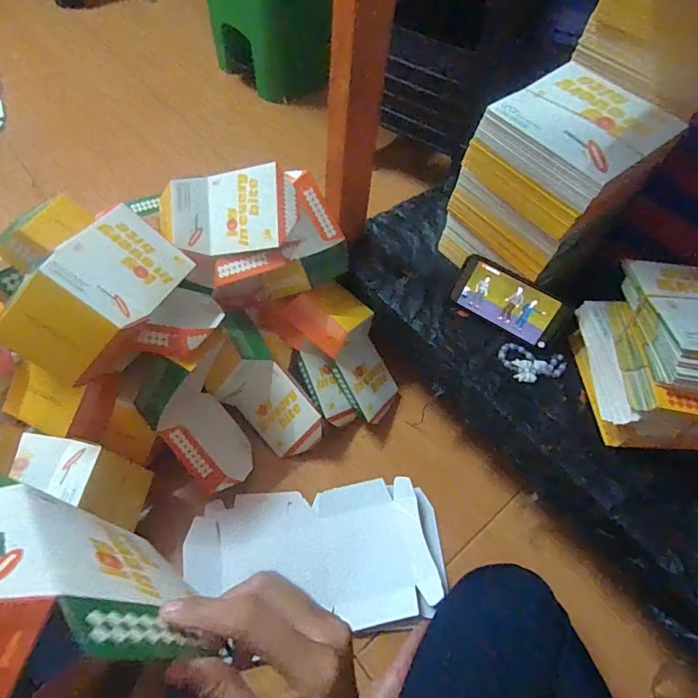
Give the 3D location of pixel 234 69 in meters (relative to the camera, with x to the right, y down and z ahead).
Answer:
(-0.325, -0.792, 1.259)

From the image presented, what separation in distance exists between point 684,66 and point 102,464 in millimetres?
816

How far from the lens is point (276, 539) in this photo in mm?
608

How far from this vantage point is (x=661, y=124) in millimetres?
525

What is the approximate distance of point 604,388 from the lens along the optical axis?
546 mm

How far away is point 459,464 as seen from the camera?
686 mm

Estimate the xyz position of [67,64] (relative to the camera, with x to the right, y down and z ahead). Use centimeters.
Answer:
(-82.8, -83.7, 130.7)

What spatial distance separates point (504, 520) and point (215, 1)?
1.376 meters

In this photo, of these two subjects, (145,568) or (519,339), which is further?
(519,339)

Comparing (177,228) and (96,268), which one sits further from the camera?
(177,228)

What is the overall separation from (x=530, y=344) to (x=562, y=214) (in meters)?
0.179

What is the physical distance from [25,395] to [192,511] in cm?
24.8

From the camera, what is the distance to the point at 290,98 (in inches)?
48.60

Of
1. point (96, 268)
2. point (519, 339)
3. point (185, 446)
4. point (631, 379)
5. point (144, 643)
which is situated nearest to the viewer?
point (144, 643)

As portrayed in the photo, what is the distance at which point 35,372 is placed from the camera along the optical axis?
519mm

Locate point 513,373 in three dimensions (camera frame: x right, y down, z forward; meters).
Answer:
(0.221, 0.033, 0.598)

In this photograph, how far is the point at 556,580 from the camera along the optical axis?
23.18 inches

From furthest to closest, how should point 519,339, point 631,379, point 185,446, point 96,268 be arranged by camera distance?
point 519,339, point 185,446, point 631,379, point 96,268

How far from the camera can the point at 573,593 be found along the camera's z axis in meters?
0.592

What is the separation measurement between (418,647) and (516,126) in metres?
0.622

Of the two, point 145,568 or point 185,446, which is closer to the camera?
point 145,568

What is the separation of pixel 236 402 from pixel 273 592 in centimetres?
42.1

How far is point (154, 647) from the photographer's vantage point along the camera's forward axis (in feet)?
0.713
